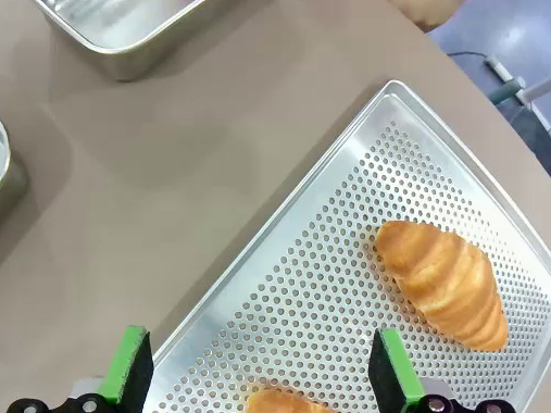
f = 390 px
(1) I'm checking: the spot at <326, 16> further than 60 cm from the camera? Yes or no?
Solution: no
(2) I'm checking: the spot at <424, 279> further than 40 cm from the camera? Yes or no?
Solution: no
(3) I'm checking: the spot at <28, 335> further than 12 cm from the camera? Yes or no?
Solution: yes
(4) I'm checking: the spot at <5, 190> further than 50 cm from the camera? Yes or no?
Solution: no
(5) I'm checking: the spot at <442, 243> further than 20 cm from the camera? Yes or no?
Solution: yes
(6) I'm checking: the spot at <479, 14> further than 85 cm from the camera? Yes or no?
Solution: yes
